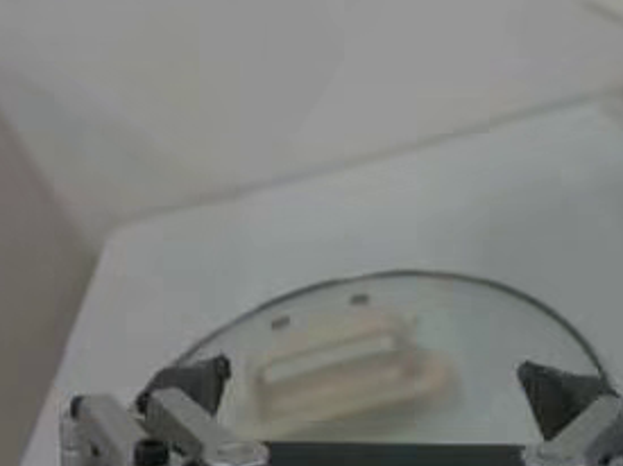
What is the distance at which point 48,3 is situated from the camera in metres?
0.633

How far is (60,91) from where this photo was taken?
2.200 ft

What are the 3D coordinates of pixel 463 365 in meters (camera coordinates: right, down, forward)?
(0.088, 0.076, 0.431)

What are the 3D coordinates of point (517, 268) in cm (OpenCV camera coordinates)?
(14.0, 2.3, 49.9)

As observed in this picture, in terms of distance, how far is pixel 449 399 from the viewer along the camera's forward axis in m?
0.412

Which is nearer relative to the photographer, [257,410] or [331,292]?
[257,410]

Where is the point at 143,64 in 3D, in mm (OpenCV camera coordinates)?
(-148, -150, 661)

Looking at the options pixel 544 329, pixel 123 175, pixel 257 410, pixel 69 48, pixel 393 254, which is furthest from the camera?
pixel 123 175

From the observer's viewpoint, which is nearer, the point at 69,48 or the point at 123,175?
the point at 69,48

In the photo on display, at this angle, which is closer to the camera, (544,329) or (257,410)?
(257,410)

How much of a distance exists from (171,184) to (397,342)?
38.6cm

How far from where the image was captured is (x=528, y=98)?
68.7cm

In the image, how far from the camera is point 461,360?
435 mm

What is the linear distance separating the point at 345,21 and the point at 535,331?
1.109ft

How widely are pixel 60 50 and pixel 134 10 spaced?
3.02 inches

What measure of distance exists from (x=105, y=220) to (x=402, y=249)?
0.322m

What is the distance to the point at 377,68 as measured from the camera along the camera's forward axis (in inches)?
26.34

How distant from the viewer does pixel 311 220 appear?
2.070 ft

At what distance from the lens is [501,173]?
617 millimetres

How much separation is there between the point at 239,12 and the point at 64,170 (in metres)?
0.224

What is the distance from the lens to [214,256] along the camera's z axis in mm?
625

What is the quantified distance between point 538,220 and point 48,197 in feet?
1.488

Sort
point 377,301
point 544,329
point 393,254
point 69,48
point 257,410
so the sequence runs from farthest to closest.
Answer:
point 69,48
point 393,254
point 377,301
point 544,329
point 257,410
